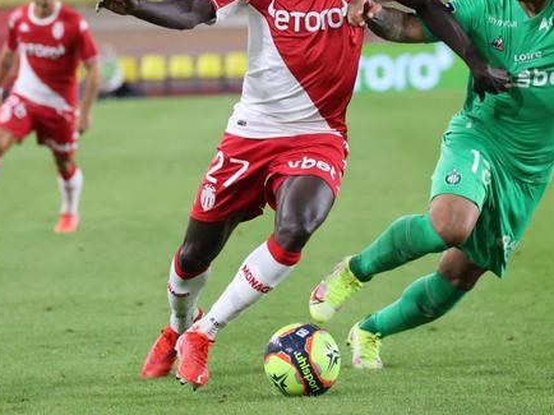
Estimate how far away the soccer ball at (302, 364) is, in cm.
1084.4
